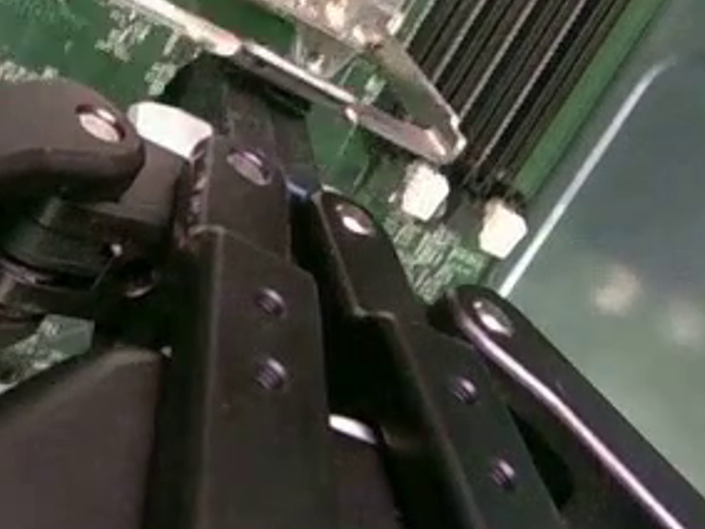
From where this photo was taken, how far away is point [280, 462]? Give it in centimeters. 7.6 cm
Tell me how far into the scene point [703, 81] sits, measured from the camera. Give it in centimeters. 21.0 cm
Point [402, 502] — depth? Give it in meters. 0.091 m
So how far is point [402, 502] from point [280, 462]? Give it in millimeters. 19 mm
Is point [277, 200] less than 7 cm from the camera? no
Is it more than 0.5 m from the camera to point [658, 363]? no
